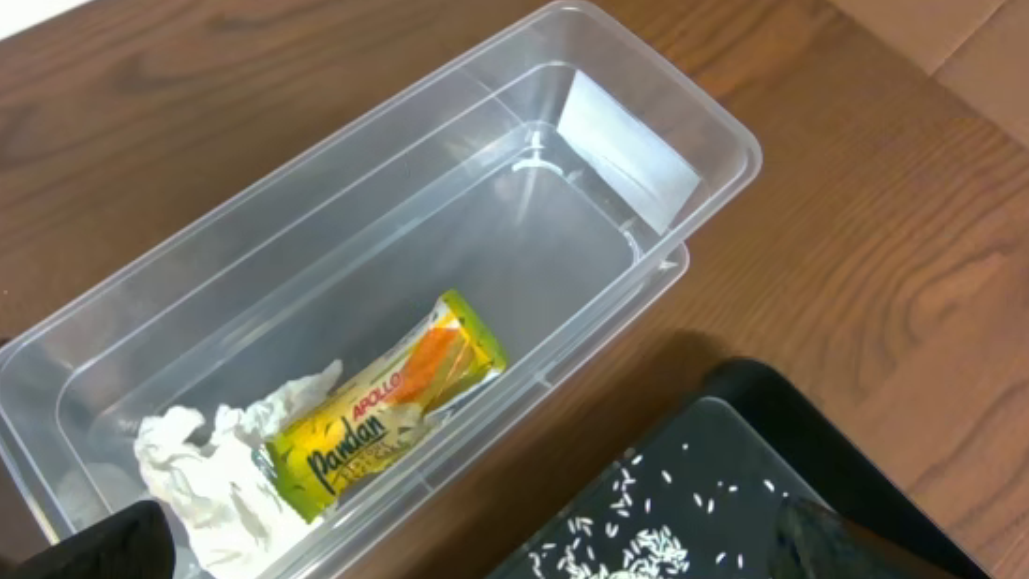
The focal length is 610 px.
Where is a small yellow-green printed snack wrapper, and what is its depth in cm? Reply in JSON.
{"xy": [362, 430], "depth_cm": 30.1}
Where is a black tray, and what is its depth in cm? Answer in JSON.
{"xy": [750, 439], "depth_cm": 32.5}
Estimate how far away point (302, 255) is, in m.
0.318
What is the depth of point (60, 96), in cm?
39.6
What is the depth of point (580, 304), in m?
0.355
